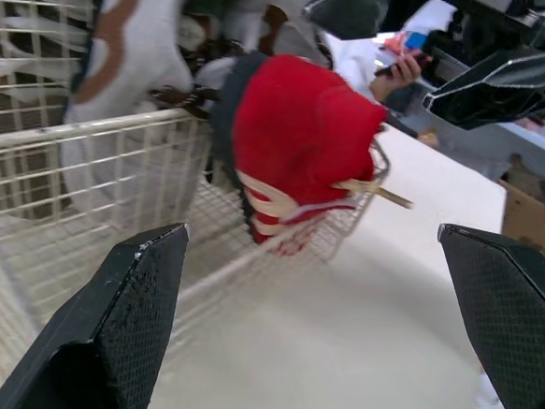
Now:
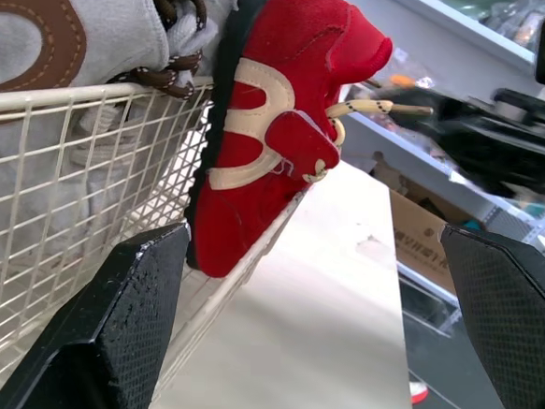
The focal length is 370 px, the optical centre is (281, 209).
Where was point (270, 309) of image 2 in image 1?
[350, 283]
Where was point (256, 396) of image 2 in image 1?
[324, 345]
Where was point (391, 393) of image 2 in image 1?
[458, 375]
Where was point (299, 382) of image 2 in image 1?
[365, 344]
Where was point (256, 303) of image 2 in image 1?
[338, 276]
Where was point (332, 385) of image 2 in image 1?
[397, 353]
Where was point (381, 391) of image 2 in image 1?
[448, 371]
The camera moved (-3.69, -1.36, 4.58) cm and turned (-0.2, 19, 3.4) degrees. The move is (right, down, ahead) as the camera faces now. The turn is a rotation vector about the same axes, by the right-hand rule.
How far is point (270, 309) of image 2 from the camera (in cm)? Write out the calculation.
Match in image 1: (350, 283)
Lens distortion: small
Without the rotation = (350, 283) rotated by (0.2, -19, -3.4) degrees = (230, 281)
Shift in x = 230 − 270 = -40 px
Pixels from centre = 230 − 281 = -51 px
Depth = (focal length × move right − pixels from centre × move ahead) ÷ shift = (370 × (-3.69) − (-51) × 4.58) ÷ (-40) = (-1365.3 − (-233.58)) ÷ (-40) = -1131.72 ÷ (-40) = 28.3 cm
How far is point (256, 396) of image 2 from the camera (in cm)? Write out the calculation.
Match in image 1: (324, 345)
Lens distortion: small
Without the rotation = (324, 345) rotated by (0.2, -19, -3.4) degrees = (208, 346)
Shift in y = 346 − 396 = -50 px
Pixels from centre = 346 − 209 = 137 px
Depth = (focal length × move down − pixels from centre × move ahead) ÷ shift = (370 × (-1.36) − 137 × 4.58) ÷ (-50) = (-503.2 − 627.46) ÷ (-50) = -1130.66 ÷ (-50) = 22.6 cm
